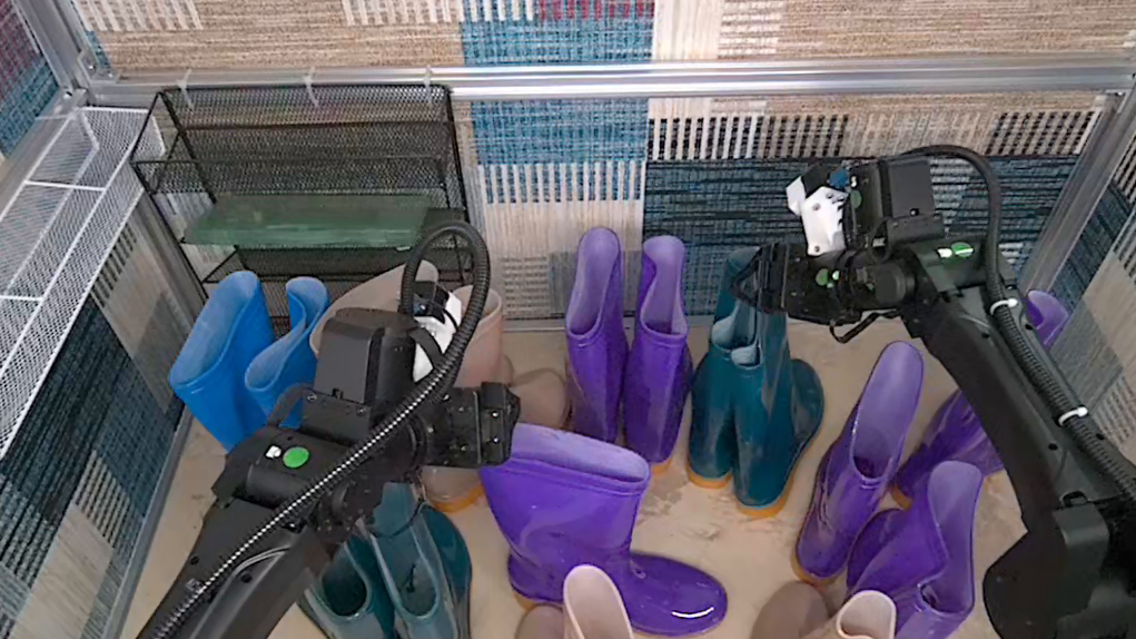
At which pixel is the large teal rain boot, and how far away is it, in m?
(434, 609), 0.664 m
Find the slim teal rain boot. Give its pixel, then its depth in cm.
(358, 615), 66.4 cm
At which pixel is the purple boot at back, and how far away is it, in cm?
(660, 369), 88.2 cm
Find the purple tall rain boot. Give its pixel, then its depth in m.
(598, 338), 0.864 m
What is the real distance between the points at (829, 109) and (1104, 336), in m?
0.46
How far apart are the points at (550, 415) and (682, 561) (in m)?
0.25
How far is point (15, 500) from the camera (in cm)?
84.6
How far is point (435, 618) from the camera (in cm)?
67.0
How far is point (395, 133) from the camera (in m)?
1.03
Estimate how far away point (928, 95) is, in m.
1.01
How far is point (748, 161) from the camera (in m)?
1.08
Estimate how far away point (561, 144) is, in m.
1.05
